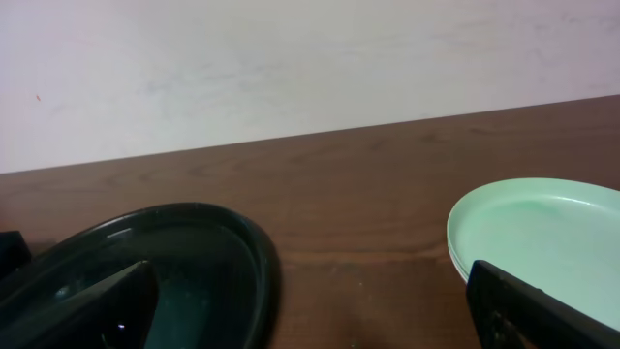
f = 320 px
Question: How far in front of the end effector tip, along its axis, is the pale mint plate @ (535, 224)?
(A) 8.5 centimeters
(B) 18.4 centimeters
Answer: (B) 18.4 centimeters

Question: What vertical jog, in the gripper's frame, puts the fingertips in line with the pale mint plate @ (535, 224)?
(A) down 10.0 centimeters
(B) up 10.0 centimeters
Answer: (A) down 10.0 centimeters

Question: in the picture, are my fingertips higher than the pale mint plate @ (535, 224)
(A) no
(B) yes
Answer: (A) no

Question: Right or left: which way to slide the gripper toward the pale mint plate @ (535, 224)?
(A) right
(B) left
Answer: (A) right

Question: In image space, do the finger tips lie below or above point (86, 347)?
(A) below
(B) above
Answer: (B) above

